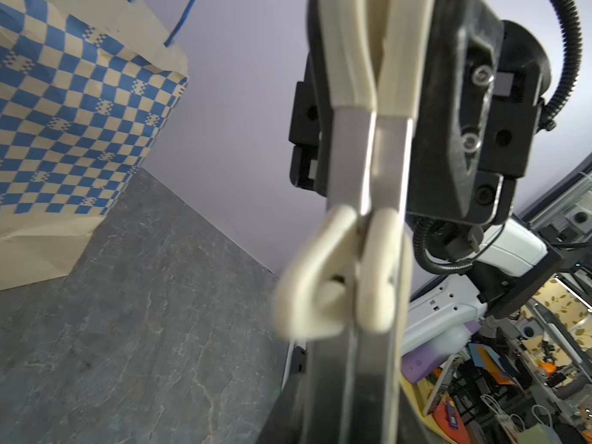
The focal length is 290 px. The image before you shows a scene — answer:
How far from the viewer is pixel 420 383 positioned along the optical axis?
0.795m

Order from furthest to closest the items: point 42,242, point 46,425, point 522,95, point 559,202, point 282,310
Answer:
point 559,202, point 42,242, point 46,425, point 522,95, point 282,310

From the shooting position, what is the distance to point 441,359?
0.722 metres

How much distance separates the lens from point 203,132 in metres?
0.666

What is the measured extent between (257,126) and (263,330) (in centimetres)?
39.4

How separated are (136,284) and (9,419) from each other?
180 millimetres

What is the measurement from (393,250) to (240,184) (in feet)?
2.176

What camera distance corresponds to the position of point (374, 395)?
59 millimetres

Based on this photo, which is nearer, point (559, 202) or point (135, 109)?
point (135, 109)

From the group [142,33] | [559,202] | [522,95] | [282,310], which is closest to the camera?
[282,310]

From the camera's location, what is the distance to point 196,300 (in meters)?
0.490

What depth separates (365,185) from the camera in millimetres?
60

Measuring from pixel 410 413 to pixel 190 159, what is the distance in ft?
2.270

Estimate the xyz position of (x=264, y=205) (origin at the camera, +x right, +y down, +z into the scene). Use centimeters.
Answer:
(-6.9, -3.6, 71.0)

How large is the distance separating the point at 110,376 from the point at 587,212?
0.883m

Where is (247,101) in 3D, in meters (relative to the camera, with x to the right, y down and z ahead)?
(-0.096, -0.234, 0.632)

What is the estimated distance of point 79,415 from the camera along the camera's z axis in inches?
12.10

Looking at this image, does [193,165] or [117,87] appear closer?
[117,87]

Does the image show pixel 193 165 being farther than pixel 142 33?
Yes

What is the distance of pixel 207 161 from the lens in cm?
68.8

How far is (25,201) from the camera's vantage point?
0.286 metres

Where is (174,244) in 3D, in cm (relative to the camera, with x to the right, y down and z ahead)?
(-20.7, 3.7, 54.5)

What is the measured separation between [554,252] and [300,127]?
1.345 ft
